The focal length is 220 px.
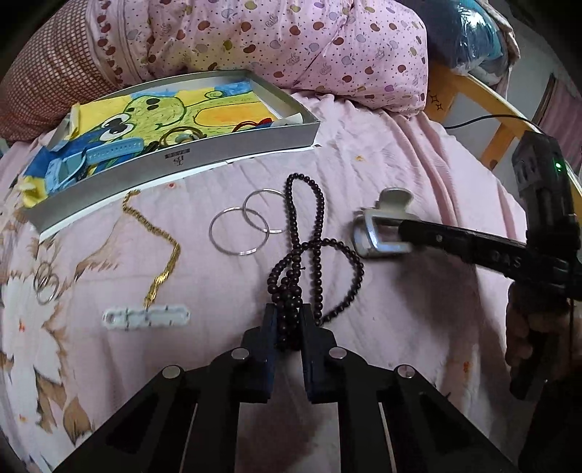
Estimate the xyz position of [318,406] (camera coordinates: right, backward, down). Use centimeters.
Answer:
(1.7, -10.4, 8.6)

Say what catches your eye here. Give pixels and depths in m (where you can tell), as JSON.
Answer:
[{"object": "small white clip", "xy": [146, 317], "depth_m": 0.112}, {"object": "grey tray", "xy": [182, 160], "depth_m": 0.180}, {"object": "pink apple-print quilt", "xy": [291, 44]}, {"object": "blue watch", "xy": [109, 155], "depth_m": 0.174}, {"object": "black bead necklace", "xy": [313, 233]}, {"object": "gold chain", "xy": [176, 249]}]

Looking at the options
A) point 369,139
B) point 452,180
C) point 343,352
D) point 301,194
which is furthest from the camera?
point 369,139

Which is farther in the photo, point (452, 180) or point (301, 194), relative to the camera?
point (452, 180)

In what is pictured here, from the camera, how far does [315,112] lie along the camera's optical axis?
0.314 m

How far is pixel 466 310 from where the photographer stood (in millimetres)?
151

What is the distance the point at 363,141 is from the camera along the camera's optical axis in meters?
0.295

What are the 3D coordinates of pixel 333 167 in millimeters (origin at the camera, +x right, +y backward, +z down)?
(51, -235, -96)

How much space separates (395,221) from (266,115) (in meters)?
0.238

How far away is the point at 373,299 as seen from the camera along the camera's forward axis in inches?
5.95

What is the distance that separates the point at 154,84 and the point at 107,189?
260 mm

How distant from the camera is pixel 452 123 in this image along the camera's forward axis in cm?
38.8

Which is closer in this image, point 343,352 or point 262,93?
point 343,352

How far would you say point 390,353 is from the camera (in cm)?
12.9

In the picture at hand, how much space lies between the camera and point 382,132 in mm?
324

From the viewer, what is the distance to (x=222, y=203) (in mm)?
176

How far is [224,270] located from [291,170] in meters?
0.130

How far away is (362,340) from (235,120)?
29.0 cm
